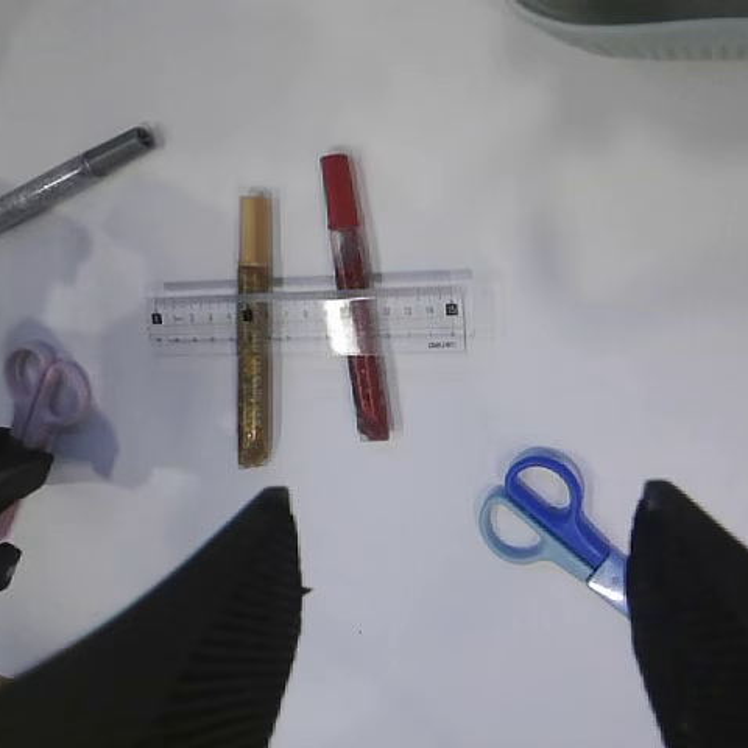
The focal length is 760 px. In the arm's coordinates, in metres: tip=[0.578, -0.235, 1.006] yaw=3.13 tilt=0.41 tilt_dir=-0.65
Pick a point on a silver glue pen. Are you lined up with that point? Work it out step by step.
Silver glue pen: pixel (80, 172)
Where the gripper would land: (616, 317)
Error right in the image ≈ -0.265 m
Error up in the image ≈ 0.061 m
Image right, in the arm's axes = (cos(yaw), sin(yaw)) = (cos(3.13), sin(3.13)) = (-1.000, 0.012)
Image up, in the arm's axes = (-sin(yaw), cos(yaw)) = (-0.012, -1.000)
Move = error right × image right + error up × image up = -0.265 × (-1.000, 0.012) + 0.061 × (-0.012, -1.000) = (0.264, -0.064) m
New position = tip + move = (0.578, -0.235) + (0.264, -0.064) = (0.842, -0.299) m
Distance to move = √(0.264² + (-0.064)²) = 0.272 m
Lined up (within 0.02 m)? 0.272 ≥ 0.02, so no
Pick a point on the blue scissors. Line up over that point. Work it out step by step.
Blue scissors: pixel (572, 541)
Where the gripper would land: (616, 317)
Error right in the image ≈ -0.014 m
Error up in the image ≈ -0.097 m
Image right, in the arm's axes = (cos(yaw), sin(yaw)) = (cos(3.13), sin(3.13)) = (-1.000, 0.012)
Image up, in the arm's axes = (-sin(yaw), cos(yaw)) = (-0.012, -1.000)
Move = error right × image right + error up × image up = -0.014 × (-1.000, 0.012) + (-0.097) × (-0.012, -1.000) = (0.015, 0.097) m
New position = tip + move = (0.578, -0.235) + (0.015, 0.097) = (0.593, -0.138) m
Distance to move = √(0.015² + 0.097²) = 0.098 m
Lined up before the move (within 0.02 m)? 0.098 ≥ 0.02, so no
